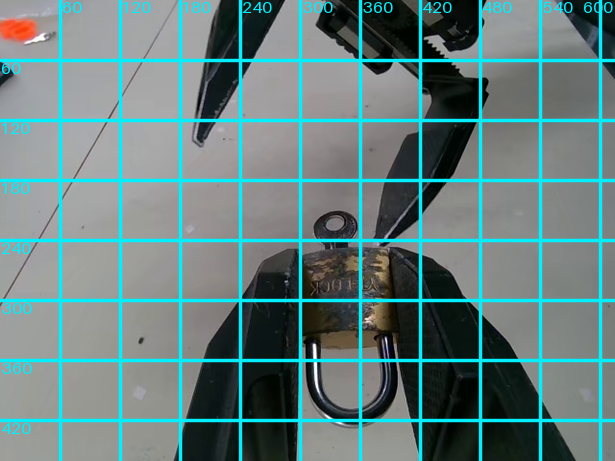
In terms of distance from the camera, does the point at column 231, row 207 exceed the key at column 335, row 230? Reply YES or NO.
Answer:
YES
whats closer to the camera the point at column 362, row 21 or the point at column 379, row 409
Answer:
Pretty sure it's the point at column 379, row 409.
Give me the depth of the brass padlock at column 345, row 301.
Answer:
Depth: 8.8 cm.
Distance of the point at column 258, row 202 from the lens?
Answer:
It's roughly 22.6 cm from the lens.
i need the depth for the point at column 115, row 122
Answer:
Approximately 29.3 cm.
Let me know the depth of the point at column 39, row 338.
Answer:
It's roughly 19.0 cm from the lens.
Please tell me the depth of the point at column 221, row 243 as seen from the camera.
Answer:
It's roughly 21.2 cm from the lens.
